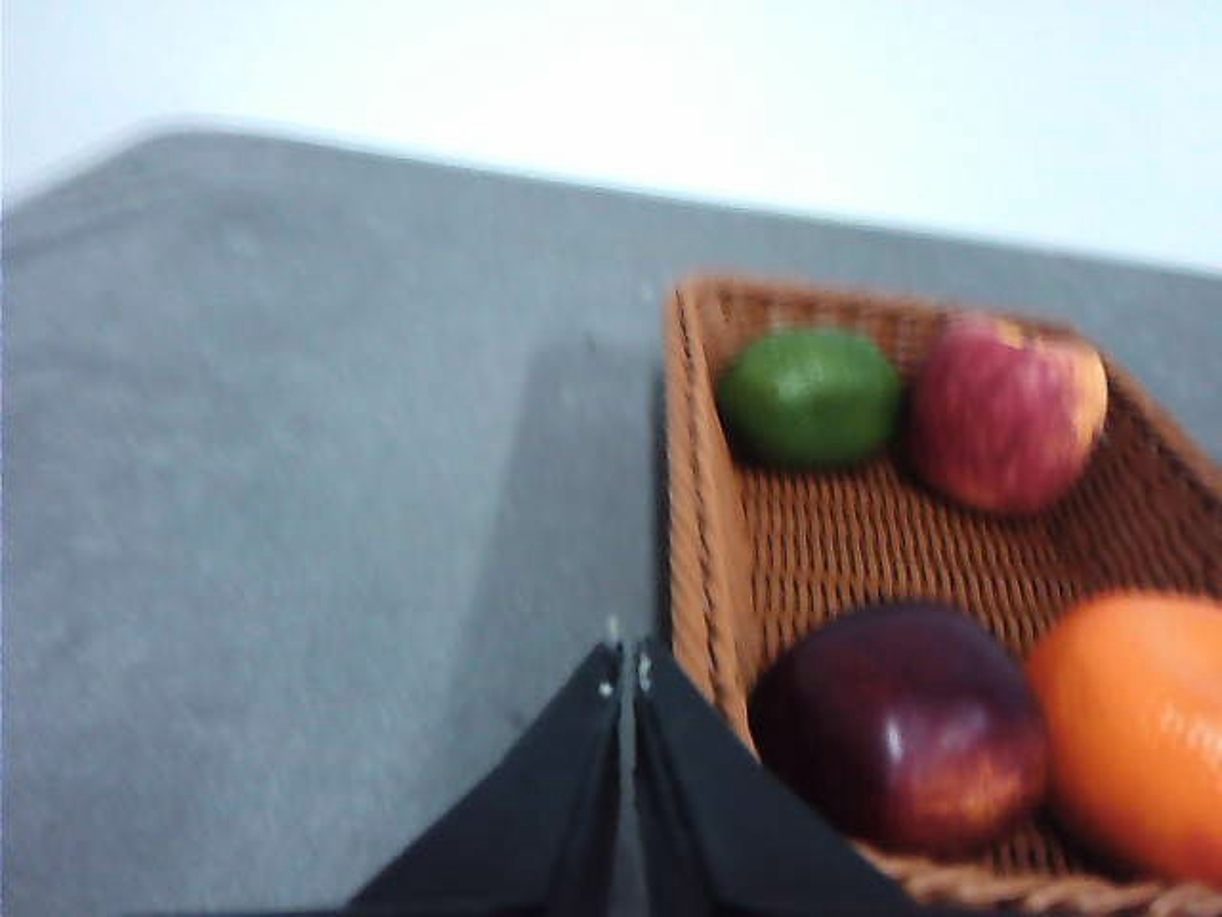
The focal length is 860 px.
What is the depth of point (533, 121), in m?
0.686
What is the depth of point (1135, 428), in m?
0.343
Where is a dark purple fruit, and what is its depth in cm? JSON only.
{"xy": [898, 726], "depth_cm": 18.9}
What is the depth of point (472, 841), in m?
0.076
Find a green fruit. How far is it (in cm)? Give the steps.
Position in the image: (812, 396)
Opposite edges: (809, 325), (809, 469)
Apparent size = 469 - 325 = 144 px
Actual size ≈ 5.9 cm
Depth = focal length × actual size / apparent size = 860 × 5.9 / 144 = 35.2 cm
